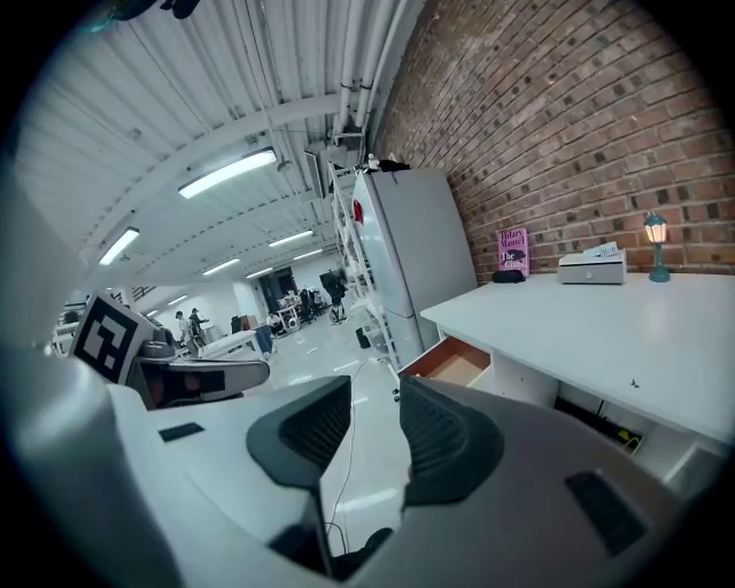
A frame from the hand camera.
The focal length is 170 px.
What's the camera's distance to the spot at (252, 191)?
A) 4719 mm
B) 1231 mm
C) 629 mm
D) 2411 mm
D
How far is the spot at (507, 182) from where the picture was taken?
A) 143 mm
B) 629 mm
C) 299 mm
B
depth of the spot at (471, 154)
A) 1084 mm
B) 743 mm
B
